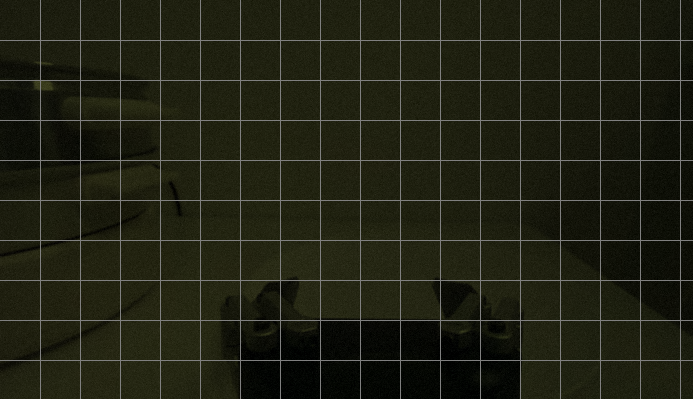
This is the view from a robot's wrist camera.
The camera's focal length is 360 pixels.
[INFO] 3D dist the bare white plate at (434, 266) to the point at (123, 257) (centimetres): 33.4
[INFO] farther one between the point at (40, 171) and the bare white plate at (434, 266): bare white plate at (434, 266)
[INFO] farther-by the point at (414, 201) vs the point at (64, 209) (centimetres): 35.6
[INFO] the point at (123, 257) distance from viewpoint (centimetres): 32.3
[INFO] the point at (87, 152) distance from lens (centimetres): 27.8
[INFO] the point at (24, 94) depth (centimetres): 24.4
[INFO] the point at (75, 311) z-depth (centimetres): 28.6
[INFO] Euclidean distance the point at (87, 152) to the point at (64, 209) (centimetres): 4.7
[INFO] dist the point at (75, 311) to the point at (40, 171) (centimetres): 11.6
